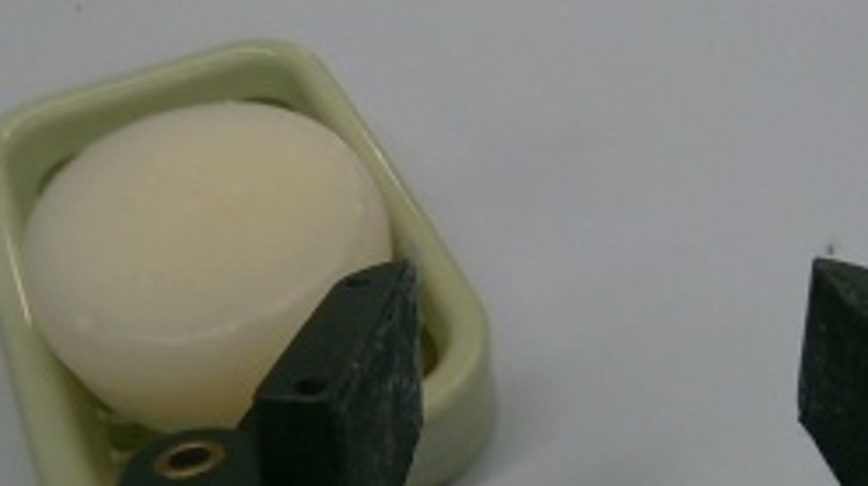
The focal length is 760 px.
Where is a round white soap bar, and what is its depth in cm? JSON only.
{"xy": [208, 215], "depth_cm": 14.3}
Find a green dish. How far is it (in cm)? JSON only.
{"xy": [85, 438], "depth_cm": 13.8}
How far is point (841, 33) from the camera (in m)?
0.272
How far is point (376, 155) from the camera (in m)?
0.179
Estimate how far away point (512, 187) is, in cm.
21.8
